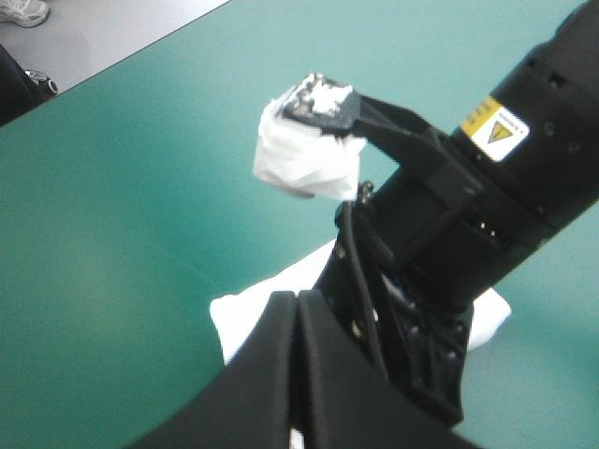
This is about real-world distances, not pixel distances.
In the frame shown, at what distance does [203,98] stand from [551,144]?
41.2 cm

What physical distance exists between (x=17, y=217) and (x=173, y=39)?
271 millimetres

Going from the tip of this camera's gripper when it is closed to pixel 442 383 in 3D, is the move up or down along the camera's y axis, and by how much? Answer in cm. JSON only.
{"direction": "down", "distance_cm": 4.9}

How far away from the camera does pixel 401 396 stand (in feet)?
0.239

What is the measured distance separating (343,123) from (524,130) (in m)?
0.073

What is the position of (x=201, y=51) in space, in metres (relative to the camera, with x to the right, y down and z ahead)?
(-0.111, -0.177, 0.550)

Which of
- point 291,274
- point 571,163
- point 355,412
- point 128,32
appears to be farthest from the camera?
point 128,32

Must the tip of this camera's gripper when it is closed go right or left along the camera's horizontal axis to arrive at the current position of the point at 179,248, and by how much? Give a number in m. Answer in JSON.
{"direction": "left", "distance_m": 0.119}

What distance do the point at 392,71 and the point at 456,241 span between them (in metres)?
0.331

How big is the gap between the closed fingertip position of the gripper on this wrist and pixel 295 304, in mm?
16

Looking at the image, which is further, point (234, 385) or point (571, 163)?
point (571, 163)

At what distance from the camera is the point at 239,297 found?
436 mm

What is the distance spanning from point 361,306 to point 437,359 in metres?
0.043

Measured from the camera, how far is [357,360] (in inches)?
3.28

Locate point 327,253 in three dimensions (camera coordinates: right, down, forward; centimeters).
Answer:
(3.0, 5.0, 43.6)

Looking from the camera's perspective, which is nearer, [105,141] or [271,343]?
[271,343]

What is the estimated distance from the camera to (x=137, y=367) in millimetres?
432

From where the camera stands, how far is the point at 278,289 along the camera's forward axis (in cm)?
43.4

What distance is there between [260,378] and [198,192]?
1.382 feet

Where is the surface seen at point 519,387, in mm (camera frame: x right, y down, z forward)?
(179, 149, 373)

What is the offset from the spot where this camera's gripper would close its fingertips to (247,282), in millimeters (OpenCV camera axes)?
(-48, 46, 322)

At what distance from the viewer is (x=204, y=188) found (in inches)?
19.11

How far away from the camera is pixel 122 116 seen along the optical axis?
53.8cm

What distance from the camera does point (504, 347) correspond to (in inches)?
15.16

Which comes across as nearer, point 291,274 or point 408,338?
point 408,338

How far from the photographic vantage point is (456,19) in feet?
1.652

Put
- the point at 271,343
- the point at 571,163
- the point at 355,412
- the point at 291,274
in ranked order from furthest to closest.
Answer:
the point at 291,274 → the point at 571,163 → the point at 271,343 → the point at 355,412
